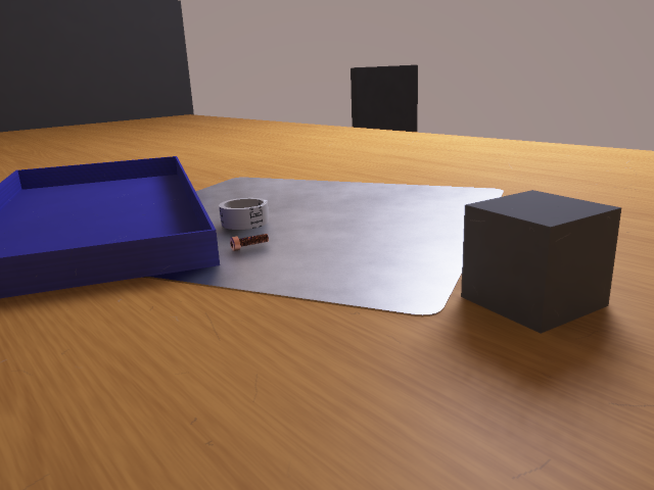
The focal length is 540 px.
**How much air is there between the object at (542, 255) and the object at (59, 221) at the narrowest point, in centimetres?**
14.6

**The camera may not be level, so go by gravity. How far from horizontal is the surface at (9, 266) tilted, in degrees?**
90

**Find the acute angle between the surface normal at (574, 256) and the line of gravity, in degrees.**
90

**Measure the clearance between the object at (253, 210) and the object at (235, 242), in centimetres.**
3.9

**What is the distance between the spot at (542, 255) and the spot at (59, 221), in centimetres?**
37.8

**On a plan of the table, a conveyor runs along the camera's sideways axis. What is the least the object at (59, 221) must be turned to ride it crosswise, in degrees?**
18

